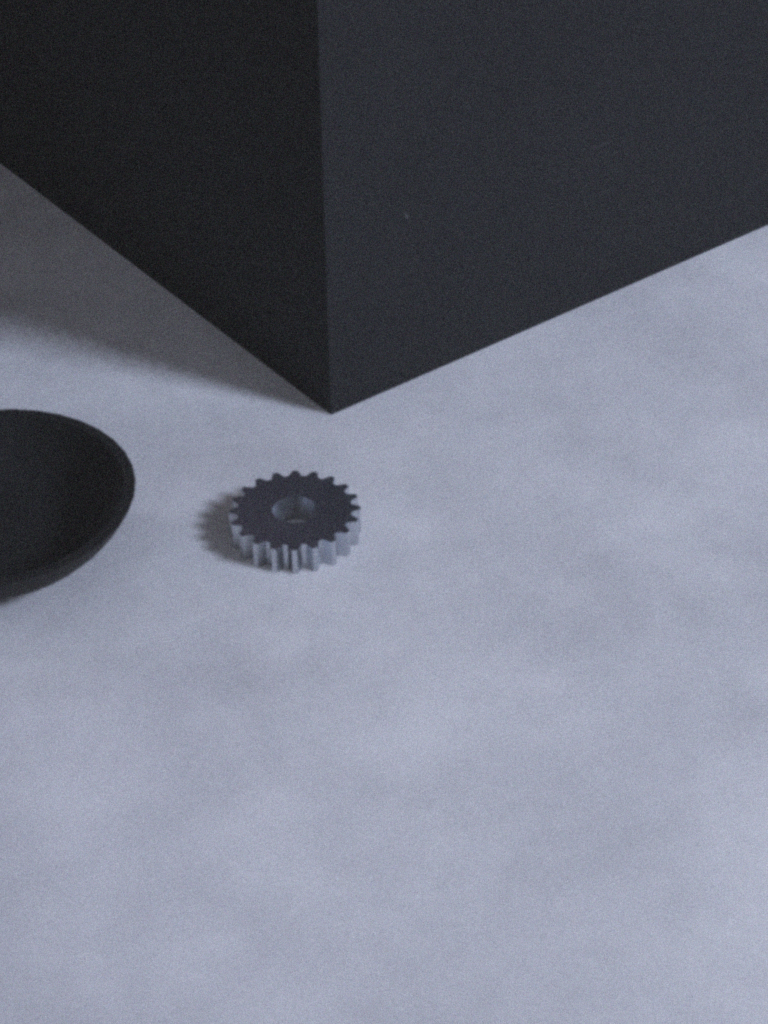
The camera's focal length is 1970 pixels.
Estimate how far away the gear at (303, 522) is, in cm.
52.6
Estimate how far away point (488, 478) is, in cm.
55.3
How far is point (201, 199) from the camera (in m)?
0.593
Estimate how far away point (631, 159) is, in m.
0.606
